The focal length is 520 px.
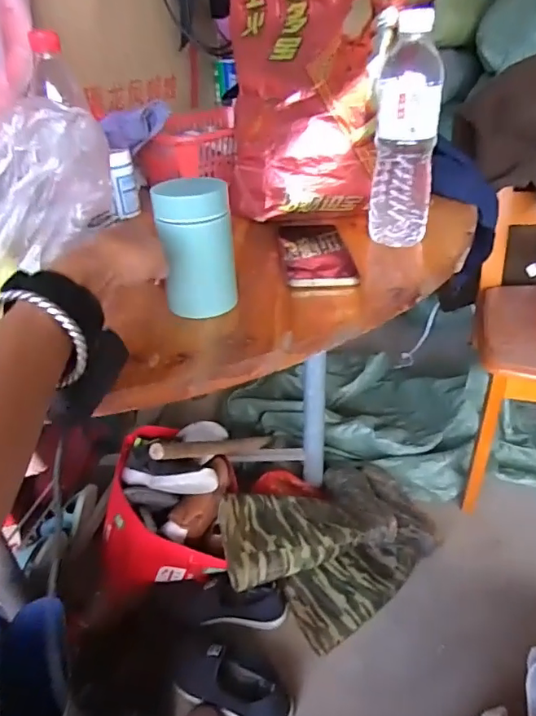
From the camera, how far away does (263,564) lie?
1.05 metres

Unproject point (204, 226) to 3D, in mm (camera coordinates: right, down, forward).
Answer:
(-54, -112, 442)

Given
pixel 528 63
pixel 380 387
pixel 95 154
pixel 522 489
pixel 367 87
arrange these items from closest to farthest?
pixel 95 154
pixel 367 87
pixel 528 63
pixel 522 489
pixel 380 387

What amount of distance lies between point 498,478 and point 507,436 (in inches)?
6.02

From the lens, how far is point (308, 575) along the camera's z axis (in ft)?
3.82

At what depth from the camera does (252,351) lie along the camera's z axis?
0.43 m

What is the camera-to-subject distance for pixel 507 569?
118.8cm

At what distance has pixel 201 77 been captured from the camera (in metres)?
1.13

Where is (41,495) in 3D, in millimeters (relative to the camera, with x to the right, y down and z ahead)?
(-554, 335, 1268)

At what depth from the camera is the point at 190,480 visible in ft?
3.60

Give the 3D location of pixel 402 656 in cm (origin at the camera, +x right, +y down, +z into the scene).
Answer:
(27.1, 59.9, 104.5)

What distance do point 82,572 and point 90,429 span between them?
1.365ft

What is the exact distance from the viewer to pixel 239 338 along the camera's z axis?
17.51 inches

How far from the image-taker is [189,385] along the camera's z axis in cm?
41.7

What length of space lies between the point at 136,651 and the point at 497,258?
1.36 metres

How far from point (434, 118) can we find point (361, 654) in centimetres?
98.7

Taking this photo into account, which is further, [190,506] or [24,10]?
[190,506]

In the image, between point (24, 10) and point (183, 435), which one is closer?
point (24, 10)

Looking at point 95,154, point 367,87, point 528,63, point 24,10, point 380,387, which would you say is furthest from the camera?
point 380,387

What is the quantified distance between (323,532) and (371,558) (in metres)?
0.17

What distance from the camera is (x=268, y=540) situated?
1103 mm

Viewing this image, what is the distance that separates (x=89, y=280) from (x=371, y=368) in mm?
1601

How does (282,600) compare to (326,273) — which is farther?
(282,600)
